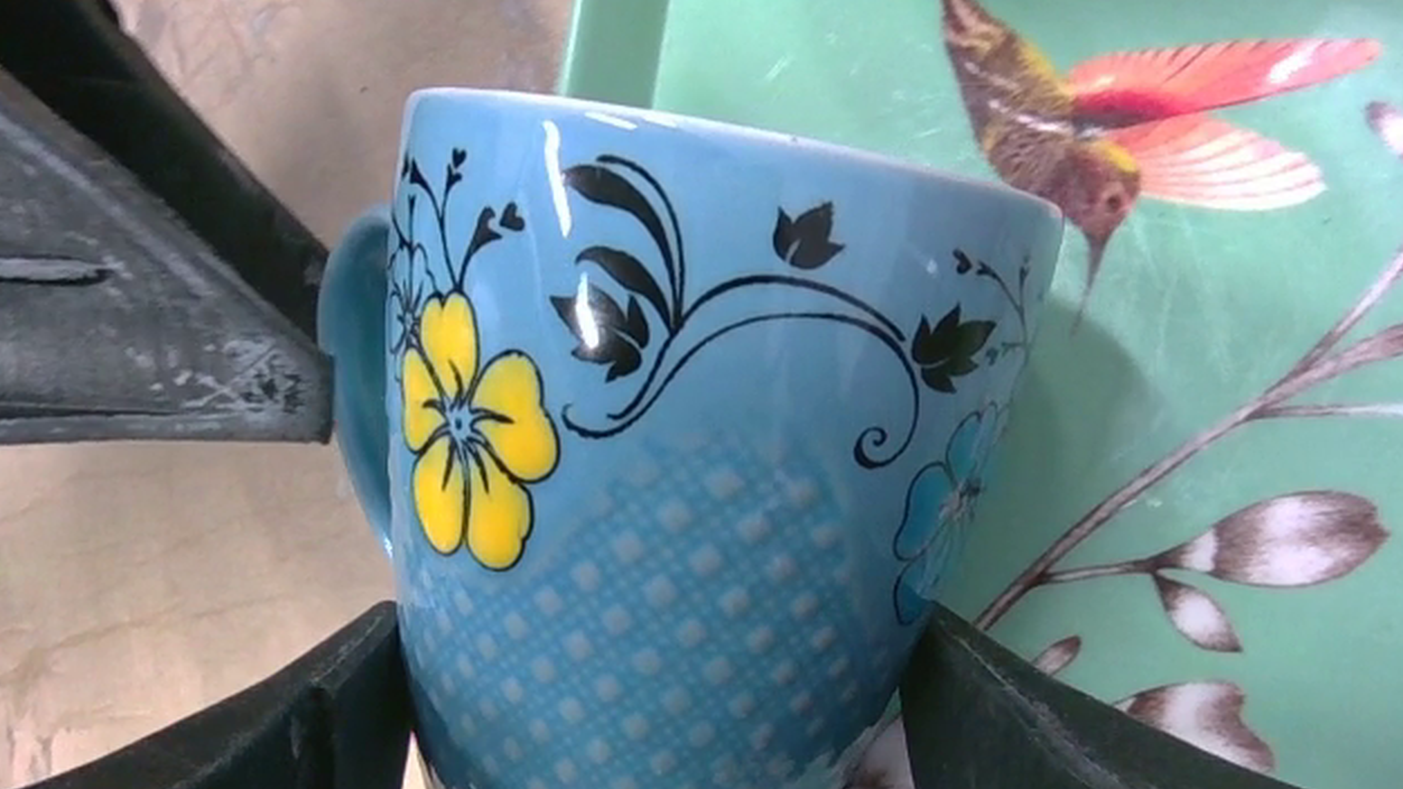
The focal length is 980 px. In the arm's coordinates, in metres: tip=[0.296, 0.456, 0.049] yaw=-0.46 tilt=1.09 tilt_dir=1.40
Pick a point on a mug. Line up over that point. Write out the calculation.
Mug: at (675, 319)
Where the gripper would land: (659, 619)
Gap right in the image ≈ 0.031 m
Gap up in the image ≈ 0.027 m
Image right, in the arm's axes = (cos(yaw), sin(yaw)) = (cos(-0.46), sin(-0.46)) = (0.896, -0.444)
Image up, in the arm's axes = (-sin(yaw), cos(yaw)) = (0.444, 0.896)
Move = gap right × image right + gap up × image up = 0.031 × (0.896, -0.444) + 0.027 × (0.444, 0.896) = (0.040, 0.010) m
New position = tip + move = (0.296, 0.456) + (0.040, 0.010) = (0.336, 0.466) m
Distance to move = √(0.040² + 0.010²) = 0.041 m
Lined up to begin with (within 0.02 m)? 0.041 ≥ 0.02, so no
